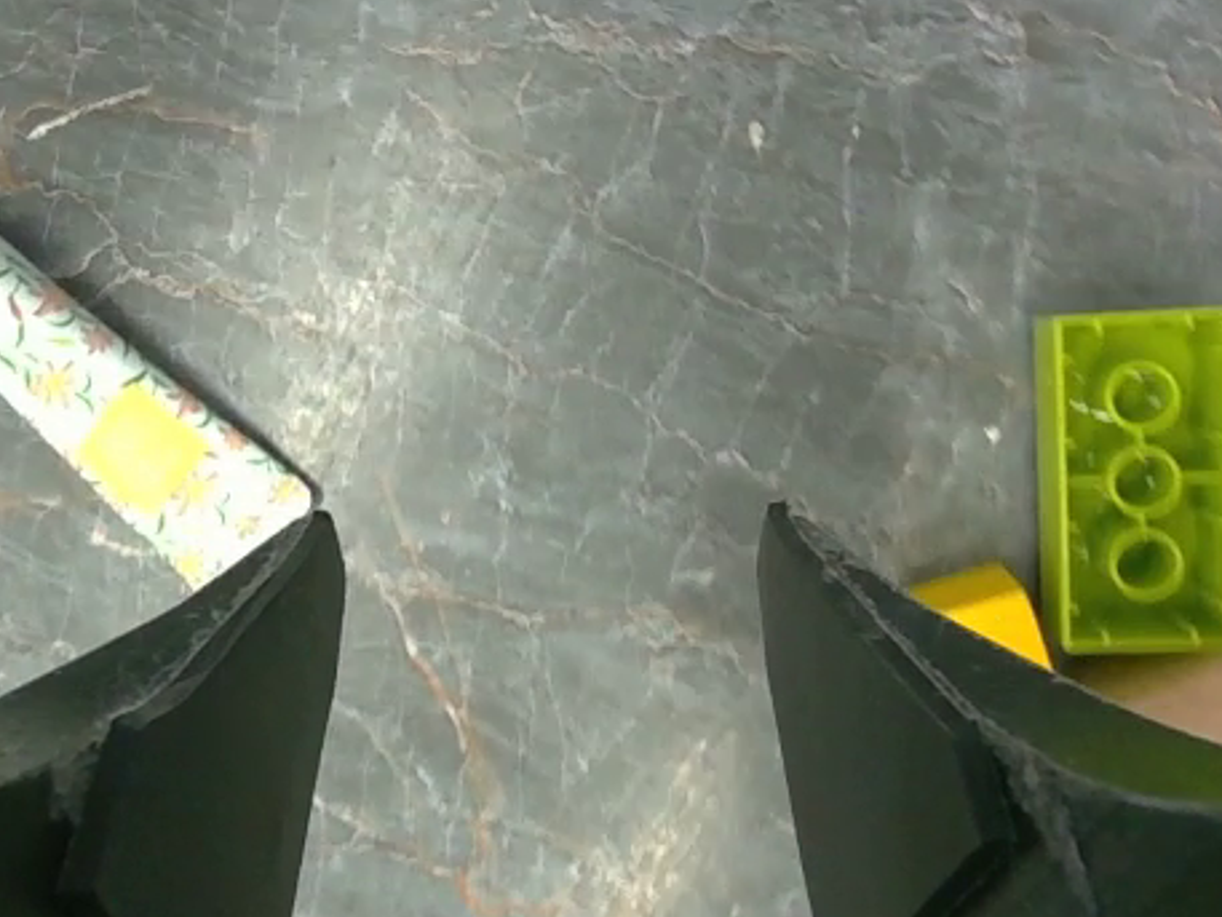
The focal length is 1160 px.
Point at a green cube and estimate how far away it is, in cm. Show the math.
Location: (1137, 367)
Edge pixels: (1135, 312), (1143, 649)
Span in pixels = √((1143 − 1135)² + (649 − 312)²) = 337 px
True span ≈ 6.4 cm
Distance from the camera = focal length × true span / span in pixels = 1160 × 6.4 / 337 = 22.0 cm
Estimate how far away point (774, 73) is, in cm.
24.3
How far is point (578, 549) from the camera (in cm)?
25.9
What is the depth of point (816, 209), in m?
0.244
